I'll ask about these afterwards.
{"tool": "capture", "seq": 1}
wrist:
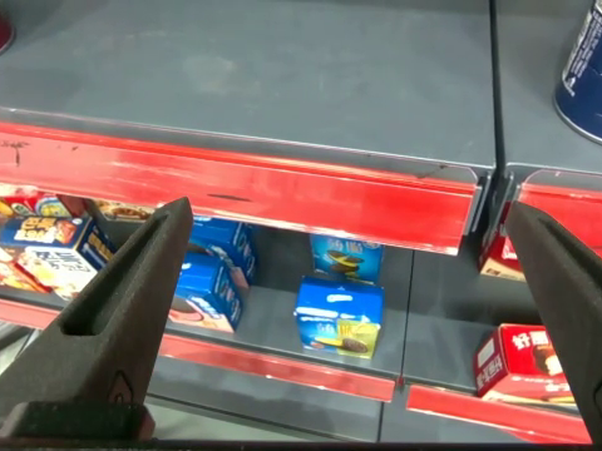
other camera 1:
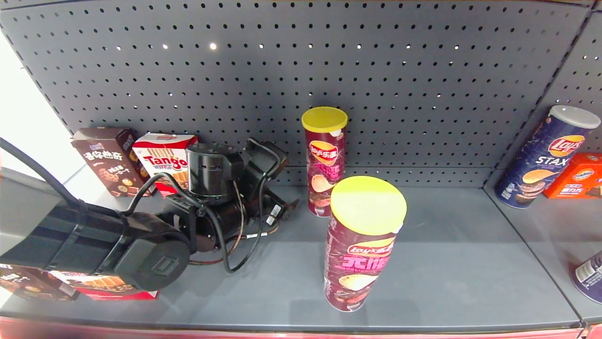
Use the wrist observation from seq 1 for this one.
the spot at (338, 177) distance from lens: 0.204 meters
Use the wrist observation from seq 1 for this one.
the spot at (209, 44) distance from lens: 0.268 meters
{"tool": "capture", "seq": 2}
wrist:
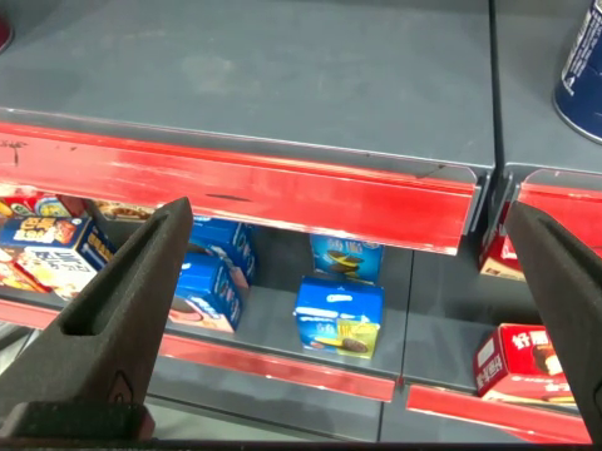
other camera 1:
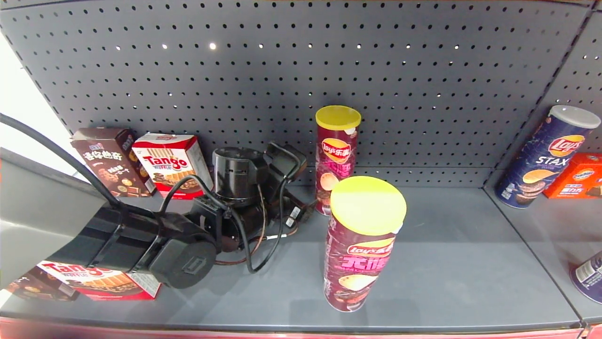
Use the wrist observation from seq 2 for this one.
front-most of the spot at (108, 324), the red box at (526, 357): the spot at (108, 324)
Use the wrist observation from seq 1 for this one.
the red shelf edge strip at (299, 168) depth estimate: 0.207 meters
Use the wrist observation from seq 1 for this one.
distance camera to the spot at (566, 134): 0.192 meters
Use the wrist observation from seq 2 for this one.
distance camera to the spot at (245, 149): 0.216 meters
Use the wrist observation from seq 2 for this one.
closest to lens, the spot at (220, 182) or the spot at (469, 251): the spot at (220, 182)
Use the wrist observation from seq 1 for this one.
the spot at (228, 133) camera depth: 0.217 meters
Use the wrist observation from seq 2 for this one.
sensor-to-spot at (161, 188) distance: 0.238 meters
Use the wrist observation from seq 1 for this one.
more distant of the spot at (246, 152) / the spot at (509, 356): the spot at (509, 356)
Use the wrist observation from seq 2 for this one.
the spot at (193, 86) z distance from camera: 0.244 meters
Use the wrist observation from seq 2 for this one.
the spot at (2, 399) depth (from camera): 0.066 meters
